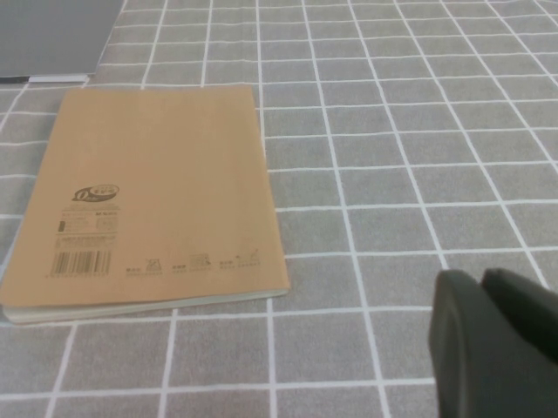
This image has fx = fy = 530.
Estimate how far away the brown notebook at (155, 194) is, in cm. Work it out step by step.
Actual size: about 15.3 cm
Opposite edges: (27, 209), (269, 182)
Size in the image = sqrt((269 - 27)^2 + (209 - 182)^2) = 244 px
Distance = focal length * actual size / size in the image = 530 * 15.3 / 244 = 33.2 cm
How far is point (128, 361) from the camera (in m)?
0.259
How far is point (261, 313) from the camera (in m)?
0.277
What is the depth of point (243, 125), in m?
0.397
